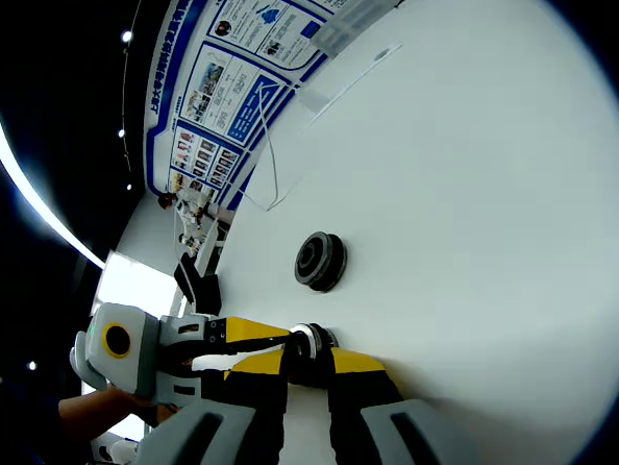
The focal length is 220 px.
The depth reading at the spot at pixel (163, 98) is 1.9 m.
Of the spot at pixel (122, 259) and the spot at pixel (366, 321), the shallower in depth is the spot at pixel (366, 321).
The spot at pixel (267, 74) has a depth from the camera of 1.8 m.
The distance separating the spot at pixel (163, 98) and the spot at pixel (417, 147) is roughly 3.0 m.
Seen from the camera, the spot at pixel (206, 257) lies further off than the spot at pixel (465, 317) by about 1.8 m.
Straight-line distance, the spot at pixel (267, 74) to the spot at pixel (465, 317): 2.4 m.
